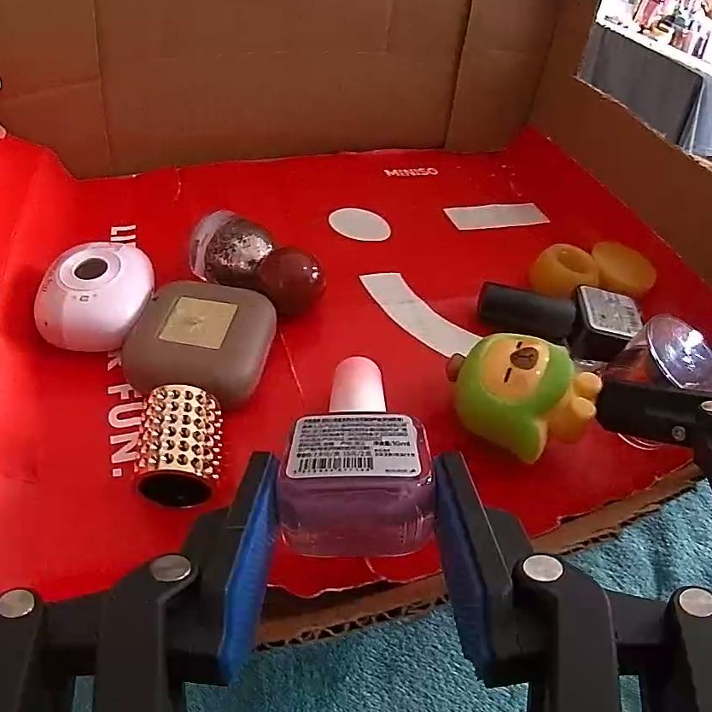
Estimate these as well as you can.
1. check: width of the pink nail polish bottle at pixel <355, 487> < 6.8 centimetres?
yes
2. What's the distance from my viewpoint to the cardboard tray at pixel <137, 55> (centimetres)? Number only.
23.4
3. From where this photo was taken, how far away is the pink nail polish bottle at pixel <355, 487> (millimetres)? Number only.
104
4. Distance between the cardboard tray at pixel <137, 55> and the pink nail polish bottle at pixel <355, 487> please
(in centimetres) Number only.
24.9
